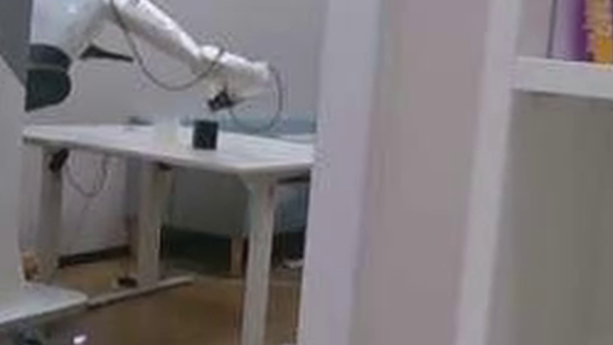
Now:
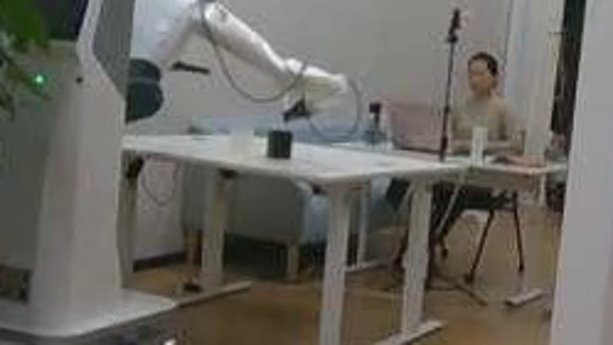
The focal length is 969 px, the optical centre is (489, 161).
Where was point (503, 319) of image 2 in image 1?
hidden
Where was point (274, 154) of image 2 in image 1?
[199, 144]
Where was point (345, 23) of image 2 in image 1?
[302, 13]
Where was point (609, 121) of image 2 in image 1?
[354, 93]
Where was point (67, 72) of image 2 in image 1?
out of view
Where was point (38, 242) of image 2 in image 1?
out of view
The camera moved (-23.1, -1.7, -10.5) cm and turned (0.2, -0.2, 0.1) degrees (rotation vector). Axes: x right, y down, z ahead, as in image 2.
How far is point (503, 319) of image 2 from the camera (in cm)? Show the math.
Match in image 1: hidden, so can't triangulate
Depth by eye ≈ 450.3 cm
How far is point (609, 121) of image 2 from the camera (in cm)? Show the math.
Match in image 1: (354, 93)
Lens distortion: small
With the camera's turn undone = (354, 93) rotated by (-0.2, 0.2, -0.1) degrees = (357, 97)
Parallax in x = 357 − 609 = -252 px
Pixels from centre = 357 − 489 = -132 px
Depth = (focal length × move right − pixels from centre × move ahead) / parallax = (969 × (-23.1) − (-132) × (-10.5)) / (-252) = (-22383.9 − 1386) / (-252) = -23769.9 / (-252) = 94.3 cm
